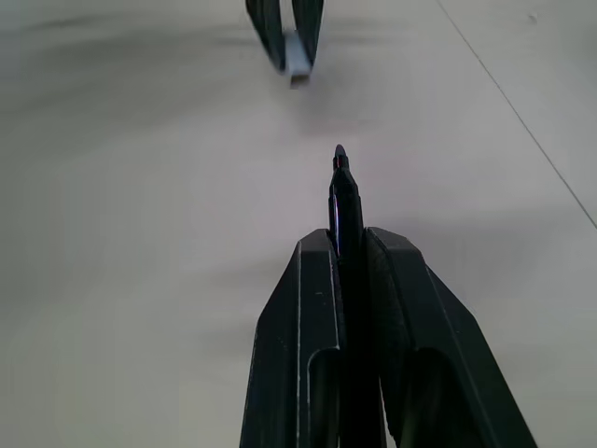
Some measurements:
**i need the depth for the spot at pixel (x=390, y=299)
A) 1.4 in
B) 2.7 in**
B) 2.7 in

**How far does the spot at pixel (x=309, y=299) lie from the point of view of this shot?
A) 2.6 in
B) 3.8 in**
A) 2.6 in

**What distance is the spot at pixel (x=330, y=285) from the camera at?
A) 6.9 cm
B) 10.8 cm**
A) 6.9 cm

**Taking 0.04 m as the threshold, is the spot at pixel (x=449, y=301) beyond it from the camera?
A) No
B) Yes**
B) Yes

